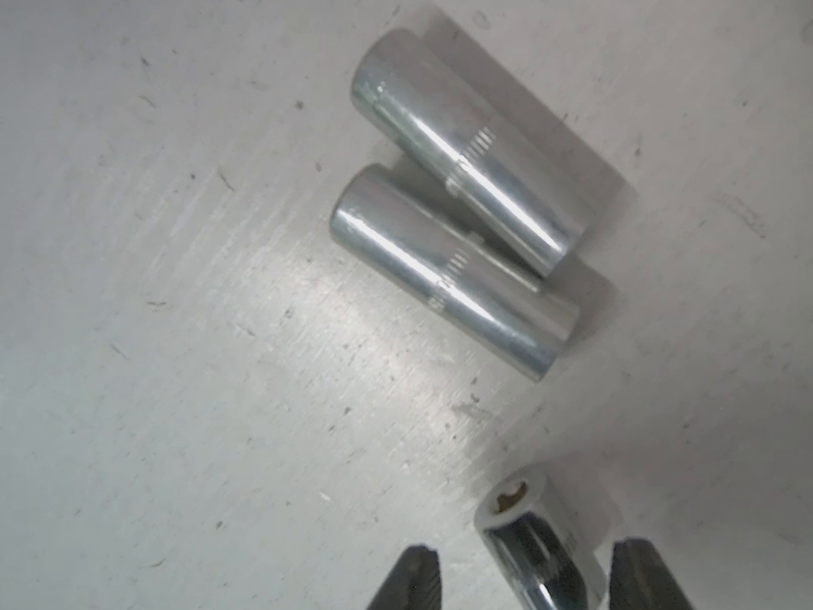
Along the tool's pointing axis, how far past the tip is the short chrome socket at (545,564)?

Along the gripper's pointing direction, the short chrome socket at (545,564) lies ahead of the fingertips by 0.6 centimetres.

